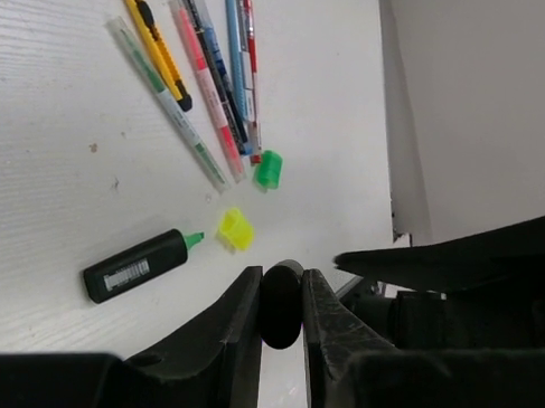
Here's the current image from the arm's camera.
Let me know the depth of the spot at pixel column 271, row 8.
~45.7 cm

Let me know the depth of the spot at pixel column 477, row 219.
~79.1 cm

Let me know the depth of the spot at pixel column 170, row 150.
~33.4 cm

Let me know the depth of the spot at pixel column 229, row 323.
~9.4 cm

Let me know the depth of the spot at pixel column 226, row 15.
~39.4 cm

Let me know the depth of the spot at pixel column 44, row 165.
~25.4 cm

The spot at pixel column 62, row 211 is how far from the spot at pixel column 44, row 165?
~2.8 cm

